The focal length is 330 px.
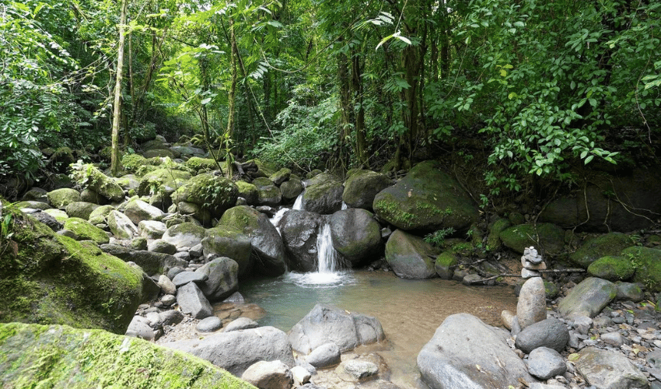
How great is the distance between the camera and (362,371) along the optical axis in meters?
3.67

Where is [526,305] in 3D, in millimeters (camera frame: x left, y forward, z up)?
(-2547, 4281, -1443)

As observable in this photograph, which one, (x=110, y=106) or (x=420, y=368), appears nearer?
(x=420, y=368)

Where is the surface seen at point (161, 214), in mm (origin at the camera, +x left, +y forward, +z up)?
(4091, 7953, -480)

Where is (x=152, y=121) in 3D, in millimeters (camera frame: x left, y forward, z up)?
(9881, 18203, 4026)

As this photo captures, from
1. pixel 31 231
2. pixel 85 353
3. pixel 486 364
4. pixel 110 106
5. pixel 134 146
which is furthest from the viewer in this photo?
pixel 134 146

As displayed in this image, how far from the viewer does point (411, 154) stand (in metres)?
9.34

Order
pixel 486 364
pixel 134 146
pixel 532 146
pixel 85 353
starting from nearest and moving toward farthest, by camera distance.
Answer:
1. pixel 85 353
2. pixel 486 364
3. pixel 532 146
4. pixel 134 146

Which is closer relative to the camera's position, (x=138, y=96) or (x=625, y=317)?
(x=625, y=317)

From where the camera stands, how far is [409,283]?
23.0 ft

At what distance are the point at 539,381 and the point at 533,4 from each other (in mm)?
4928

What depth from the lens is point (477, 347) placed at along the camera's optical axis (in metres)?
3.83

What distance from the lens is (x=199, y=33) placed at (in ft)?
30.0

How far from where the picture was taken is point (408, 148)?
370 inches

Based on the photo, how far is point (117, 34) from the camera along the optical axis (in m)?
11.2

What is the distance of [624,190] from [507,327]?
3.94 meters

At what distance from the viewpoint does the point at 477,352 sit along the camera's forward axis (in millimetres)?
3768

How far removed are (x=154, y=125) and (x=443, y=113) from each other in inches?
587

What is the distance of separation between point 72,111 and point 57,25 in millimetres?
3169

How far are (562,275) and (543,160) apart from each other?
2644mm

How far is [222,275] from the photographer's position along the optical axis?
19.6ft

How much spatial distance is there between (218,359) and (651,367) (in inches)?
177

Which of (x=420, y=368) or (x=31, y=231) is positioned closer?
(x=31, y=231)
